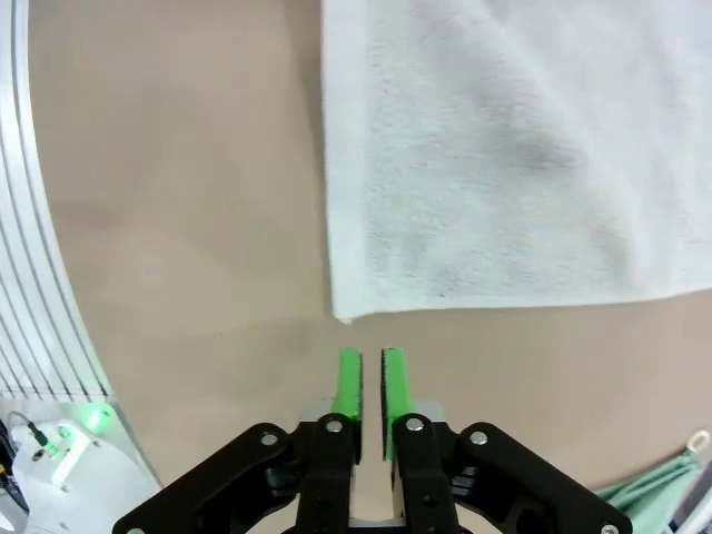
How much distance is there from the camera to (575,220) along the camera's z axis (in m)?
0.188

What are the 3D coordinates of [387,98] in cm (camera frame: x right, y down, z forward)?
(1.2, -7.5, 16.0)

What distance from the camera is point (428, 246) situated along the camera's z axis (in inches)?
7.39

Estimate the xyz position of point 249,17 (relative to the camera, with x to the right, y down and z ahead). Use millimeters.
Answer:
(-46, -108, 141)

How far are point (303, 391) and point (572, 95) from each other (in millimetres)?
209

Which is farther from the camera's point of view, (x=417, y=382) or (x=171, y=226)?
(x=417, y=382)

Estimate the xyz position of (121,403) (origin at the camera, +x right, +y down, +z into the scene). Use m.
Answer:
(-0.148, 0.080, 0.214)

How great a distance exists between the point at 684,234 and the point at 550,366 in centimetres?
12.5

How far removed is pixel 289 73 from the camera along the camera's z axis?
15.3 cm

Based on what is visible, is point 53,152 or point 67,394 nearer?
point 53,152

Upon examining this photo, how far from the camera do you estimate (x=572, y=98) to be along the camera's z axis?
0.163 metres

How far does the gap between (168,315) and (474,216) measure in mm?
160

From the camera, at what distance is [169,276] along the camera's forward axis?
18.4 cm

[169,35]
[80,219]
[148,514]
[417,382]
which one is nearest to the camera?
[148,514]

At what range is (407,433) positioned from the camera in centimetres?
10.1

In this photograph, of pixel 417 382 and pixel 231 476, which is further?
pixel 417 382

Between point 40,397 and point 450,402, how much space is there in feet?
1.582

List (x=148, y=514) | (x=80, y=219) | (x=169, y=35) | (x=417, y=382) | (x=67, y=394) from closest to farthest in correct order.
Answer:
(x=148, y=514) → (x=169, y=35) → (x=80, y=219) → (x=417, y=382) → (x=67, y=394)

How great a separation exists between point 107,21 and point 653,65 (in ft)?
0.904

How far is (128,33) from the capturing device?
13.6 centimetres

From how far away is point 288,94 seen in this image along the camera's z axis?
0.513 feet

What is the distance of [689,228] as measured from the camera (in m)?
0.194

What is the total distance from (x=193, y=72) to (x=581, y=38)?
0.594ft
